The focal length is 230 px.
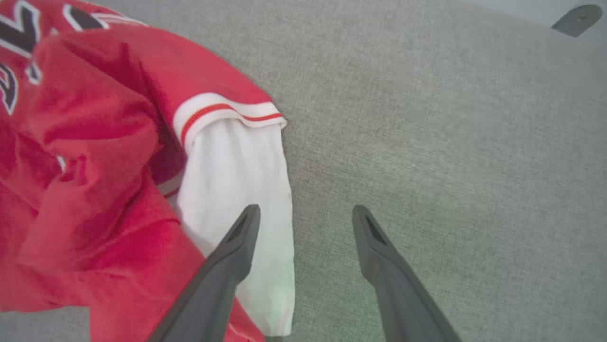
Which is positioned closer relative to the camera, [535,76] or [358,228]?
[358,228]

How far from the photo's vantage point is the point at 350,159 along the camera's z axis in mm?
147

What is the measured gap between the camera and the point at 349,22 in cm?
17.5

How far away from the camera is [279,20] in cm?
17.3

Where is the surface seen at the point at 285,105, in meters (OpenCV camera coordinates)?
(-0.011, -0.043, 0.154)

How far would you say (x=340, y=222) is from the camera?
0.14 meters

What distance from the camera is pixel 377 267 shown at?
80 mm

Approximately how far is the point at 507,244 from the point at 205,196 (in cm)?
17.6

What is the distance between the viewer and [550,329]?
0.430 ft

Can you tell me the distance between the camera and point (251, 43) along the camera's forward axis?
16.7cm

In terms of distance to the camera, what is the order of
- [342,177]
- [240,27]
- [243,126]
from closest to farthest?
[243,126], [342,177], [240,27]

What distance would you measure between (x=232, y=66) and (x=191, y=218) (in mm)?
97

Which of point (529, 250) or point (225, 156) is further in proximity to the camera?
point (529, 250)

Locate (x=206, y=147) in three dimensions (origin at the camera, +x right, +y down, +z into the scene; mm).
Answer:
(-43, -11, 106)

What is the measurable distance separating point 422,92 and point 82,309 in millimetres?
254

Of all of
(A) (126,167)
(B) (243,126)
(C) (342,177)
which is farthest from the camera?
(C) (342,177)

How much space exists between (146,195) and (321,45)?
5.74 inches

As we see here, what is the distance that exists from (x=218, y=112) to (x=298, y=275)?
0.10 metres

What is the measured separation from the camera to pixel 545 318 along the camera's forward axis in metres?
0.13

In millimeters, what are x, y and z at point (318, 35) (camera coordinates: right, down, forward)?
(12, -98, 170)

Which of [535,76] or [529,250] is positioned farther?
[535,76]

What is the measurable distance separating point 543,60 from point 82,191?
303mm

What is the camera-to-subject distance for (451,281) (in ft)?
0.44
